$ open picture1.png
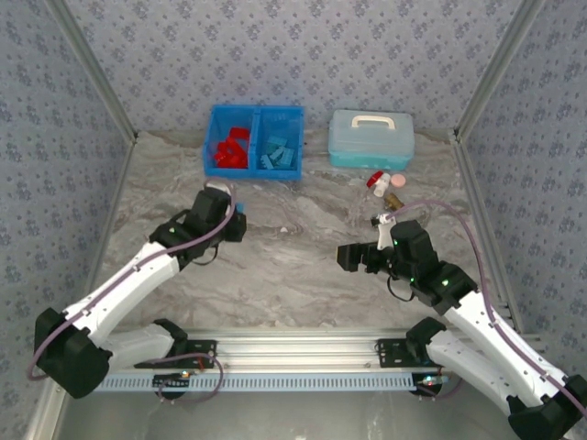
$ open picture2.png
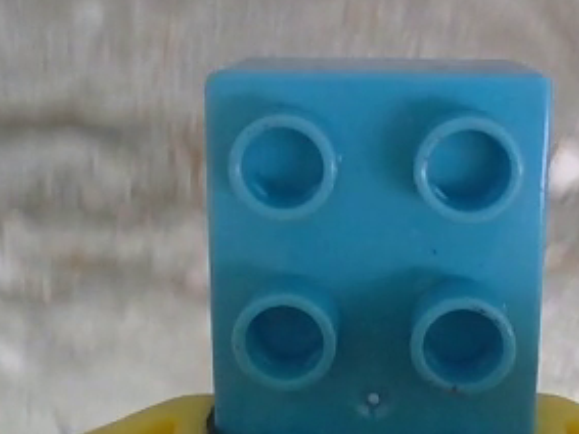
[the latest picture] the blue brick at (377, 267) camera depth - 3.0 in.
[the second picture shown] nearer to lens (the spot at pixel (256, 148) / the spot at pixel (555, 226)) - The spot at pixel (256, 148).
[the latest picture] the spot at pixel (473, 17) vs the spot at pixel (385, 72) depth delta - 8.5 in.
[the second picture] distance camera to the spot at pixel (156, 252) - 10.4 in.
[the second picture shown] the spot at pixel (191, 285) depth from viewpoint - 10.4 in.
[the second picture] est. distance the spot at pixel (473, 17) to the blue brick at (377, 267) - 9.3 in.
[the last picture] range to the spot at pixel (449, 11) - 11.4 in.
